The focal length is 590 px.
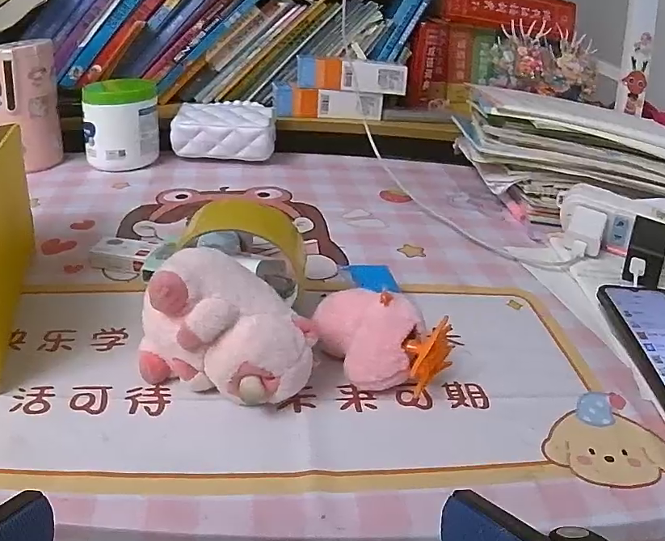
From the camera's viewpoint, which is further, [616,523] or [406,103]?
[406,103]

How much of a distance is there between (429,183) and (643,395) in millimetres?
404

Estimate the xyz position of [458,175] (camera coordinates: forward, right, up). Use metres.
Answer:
(0.773, 0.166, 0.126)

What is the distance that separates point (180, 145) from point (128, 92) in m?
0.095

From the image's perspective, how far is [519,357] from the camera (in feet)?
1.390

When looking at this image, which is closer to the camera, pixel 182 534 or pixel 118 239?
pixel 182 534

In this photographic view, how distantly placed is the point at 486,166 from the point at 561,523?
0.460 metres

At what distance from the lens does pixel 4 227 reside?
386 millimetres

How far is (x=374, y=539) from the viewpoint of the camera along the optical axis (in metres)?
0.273

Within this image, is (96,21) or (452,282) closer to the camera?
(452,282)

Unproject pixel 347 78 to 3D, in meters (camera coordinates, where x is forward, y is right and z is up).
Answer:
(0.793, 0.025, 0.260)

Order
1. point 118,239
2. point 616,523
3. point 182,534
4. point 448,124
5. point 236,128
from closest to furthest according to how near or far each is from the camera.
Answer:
1. point 182,534
2. point 616,523
3. point 118,239
4. point 236,128
5. point 448,124

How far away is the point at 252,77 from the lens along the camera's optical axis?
32.52 inches

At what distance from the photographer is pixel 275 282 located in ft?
1.300

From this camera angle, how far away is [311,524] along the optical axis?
0.906 feet

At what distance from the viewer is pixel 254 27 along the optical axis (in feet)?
2.621

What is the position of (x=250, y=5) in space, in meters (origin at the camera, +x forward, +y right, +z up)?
(0.783, -0.102, 0.374)

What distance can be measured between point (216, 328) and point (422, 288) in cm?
22.4

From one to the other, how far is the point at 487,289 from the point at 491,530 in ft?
1.359

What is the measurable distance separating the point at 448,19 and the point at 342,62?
20.5 cm

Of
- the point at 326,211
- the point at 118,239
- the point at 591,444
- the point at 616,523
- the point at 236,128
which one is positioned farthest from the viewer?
the point at 236,128

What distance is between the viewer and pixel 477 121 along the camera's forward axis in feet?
2.378

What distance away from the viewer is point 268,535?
0.876 ft
